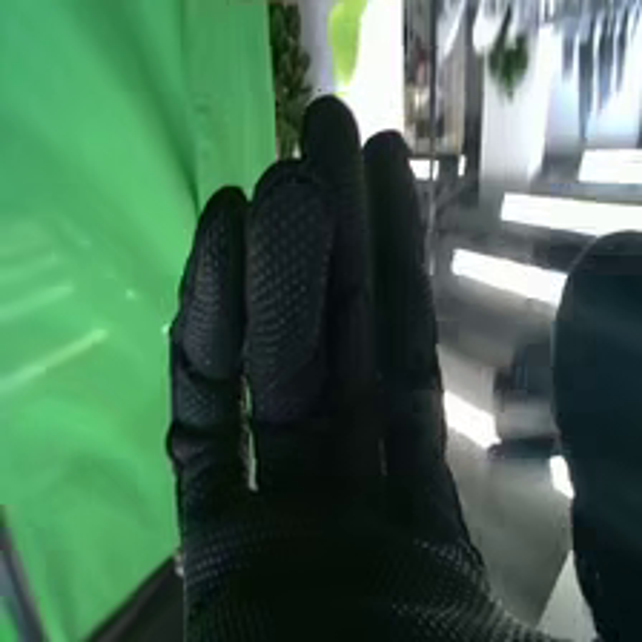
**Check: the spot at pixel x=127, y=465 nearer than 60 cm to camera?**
No

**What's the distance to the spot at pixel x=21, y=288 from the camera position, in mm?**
941 mm

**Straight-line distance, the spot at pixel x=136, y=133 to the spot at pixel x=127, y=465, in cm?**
68.4 cm

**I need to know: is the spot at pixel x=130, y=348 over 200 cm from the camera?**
No

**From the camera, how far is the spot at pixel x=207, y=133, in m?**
1.187 m

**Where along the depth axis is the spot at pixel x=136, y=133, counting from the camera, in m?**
1.057 m

